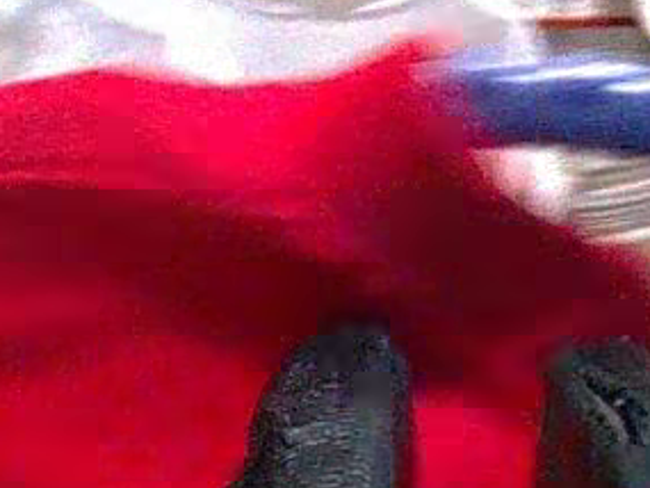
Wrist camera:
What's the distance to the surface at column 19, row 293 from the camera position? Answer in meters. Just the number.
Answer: 0.103
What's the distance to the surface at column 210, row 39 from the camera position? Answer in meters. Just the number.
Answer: 0.529
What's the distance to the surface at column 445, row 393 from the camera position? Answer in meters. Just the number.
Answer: 0.097
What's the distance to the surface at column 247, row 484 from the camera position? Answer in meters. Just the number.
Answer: 0.068
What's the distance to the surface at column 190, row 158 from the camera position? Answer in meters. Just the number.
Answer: 0.093
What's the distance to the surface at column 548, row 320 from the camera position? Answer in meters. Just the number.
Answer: 0.097
